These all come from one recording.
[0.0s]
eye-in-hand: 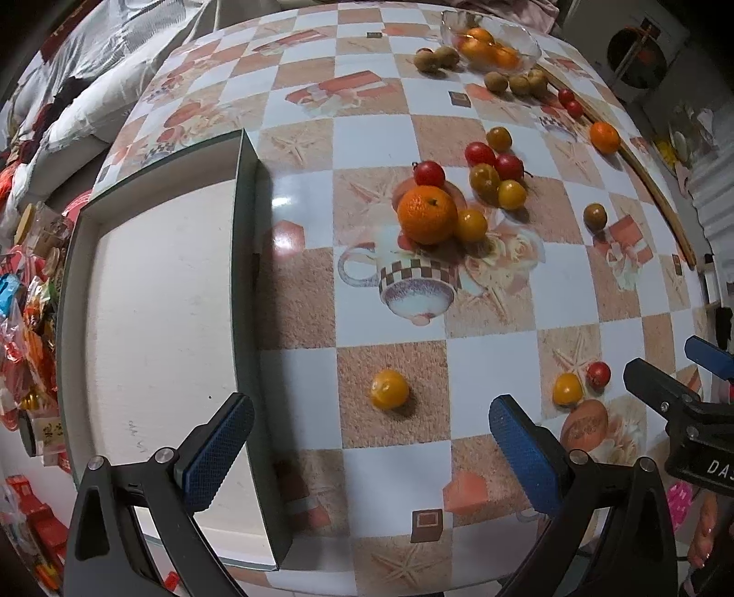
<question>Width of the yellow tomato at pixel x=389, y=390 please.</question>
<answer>2.3 centimetres</answer>
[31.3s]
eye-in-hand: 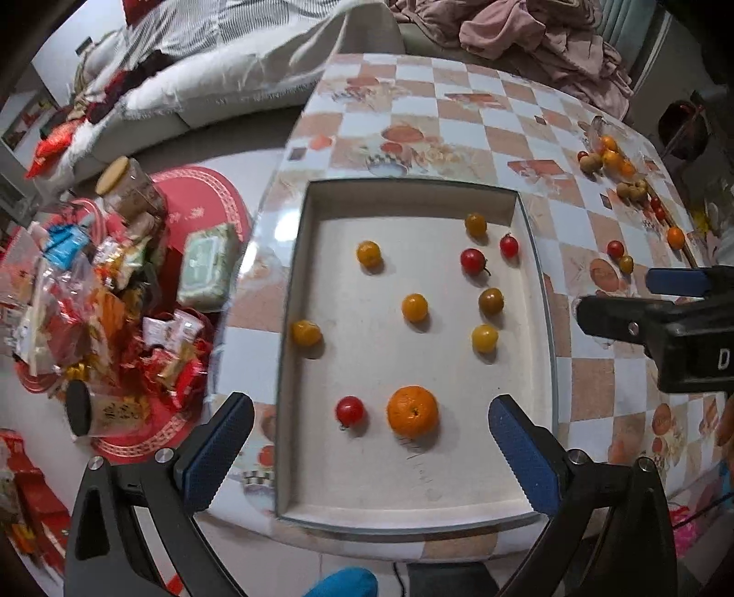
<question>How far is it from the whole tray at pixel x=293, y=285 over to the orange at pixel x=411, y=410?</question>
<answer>13.0 centimetres</answer>
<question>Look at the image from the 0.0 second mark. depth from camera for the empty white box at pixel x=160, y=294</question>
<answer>17.0 centimetres</answer>
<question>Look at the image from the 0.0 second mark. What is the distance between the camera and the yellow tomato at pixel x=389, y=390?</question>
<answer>14.5 centimetres</answer>
